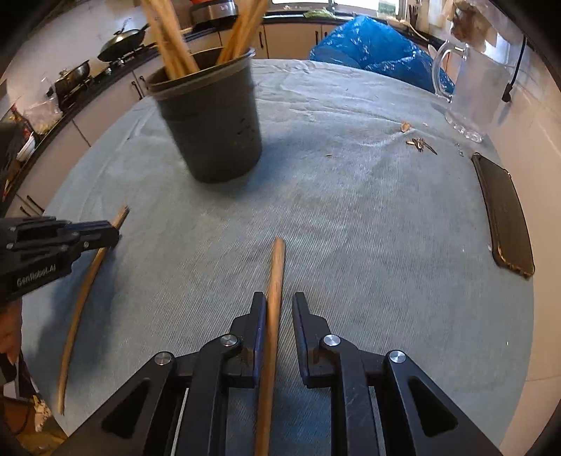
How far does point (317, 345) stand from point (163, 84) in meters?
0.163

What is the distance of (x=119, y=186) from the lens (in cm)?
19.5

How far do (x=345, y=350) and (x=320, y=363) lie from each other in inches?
0.40

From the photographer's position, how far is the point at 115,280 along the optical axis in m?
0.143

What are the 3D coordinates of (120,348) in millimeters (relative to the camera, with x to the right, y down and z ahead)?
(-119, 81, 116)

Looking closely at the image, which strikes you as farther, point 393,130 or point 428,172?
point 393,130

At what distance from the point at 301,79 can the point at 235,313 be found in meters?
0.346

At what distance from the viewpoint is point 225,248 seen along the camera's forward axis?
0.148 meters

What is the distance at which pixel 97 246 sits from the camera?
135mm

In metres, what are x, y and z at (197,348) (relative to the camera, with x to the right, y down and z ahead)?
(-0.050, 0.067, 0.118)

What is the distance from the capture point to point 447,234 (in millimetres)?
138

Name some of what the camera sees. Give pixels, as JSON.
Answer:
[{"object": "blue bag", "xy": [372, 56]}, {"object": "black phone", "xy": [505, 210]}, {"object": "clear jug", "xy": [470, 91]}]

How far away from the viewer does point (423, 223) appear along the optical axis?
144 mm

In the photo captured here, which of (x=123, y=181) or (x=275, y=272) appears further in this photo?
(x=123, y=181)

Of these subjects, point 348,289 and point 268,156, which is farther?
point 268,156

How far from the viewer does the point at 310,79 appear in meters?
0.274

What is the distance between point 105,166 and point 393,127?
38.6 cm

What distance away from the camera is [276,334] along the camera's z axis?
0.118m
